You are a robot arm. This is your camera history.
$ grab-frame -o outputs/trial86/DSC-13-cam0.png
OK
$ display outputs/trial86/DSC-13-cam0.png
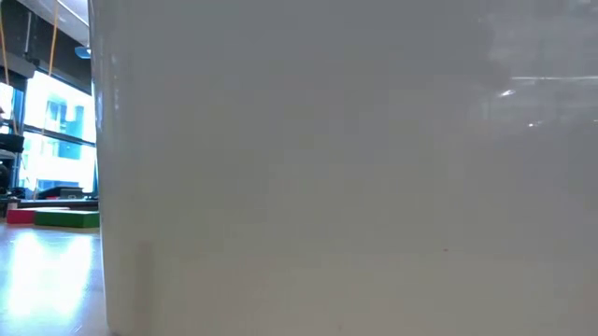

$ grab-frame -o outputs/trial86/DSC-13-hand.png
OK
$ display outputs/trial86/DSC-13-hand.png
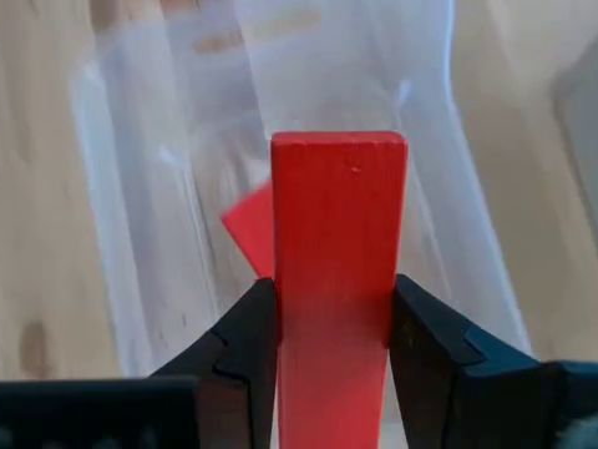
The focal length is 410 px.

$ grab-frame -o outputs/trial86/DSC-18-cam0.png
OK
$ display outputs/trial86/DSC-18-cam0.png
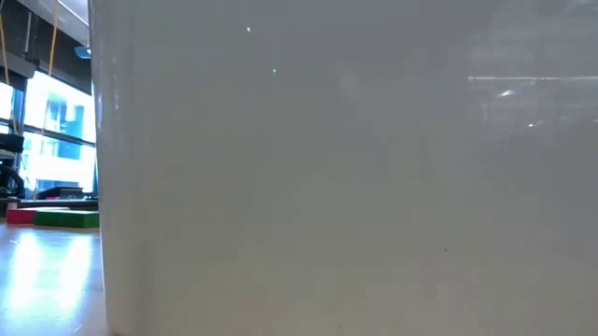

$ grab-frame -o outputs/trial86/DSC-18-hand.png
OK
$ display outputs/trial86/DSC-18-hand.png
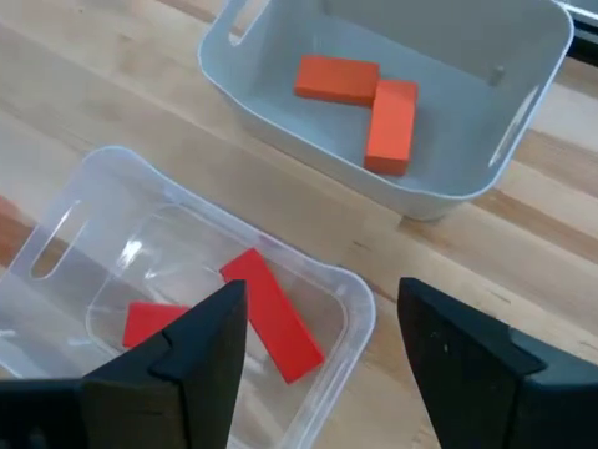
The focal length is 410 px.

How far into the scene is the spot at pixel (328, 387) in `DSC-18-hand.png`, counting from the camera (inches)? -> 10.6 inches
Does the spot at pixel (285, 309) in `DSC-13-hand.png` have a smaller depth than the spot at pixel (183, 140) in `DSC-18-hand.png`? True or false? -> true
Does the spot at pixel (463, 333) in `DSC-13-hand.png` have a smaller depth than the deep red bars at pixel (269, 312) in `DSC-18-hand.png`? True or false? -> true
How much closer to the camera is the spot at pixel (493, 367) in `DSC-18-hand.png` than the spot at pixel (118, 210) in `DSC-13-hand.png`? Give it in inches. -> 6.2 inches
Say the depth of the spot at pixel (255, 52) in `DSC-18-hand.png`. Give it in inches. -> 12.2 inches
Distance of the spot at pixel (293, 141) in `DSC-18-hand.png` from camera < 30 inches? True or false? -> true
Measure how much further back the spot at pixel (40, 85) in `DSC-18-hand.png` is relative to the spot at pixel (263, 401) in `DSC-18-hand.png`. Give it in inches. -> 3.4 inches
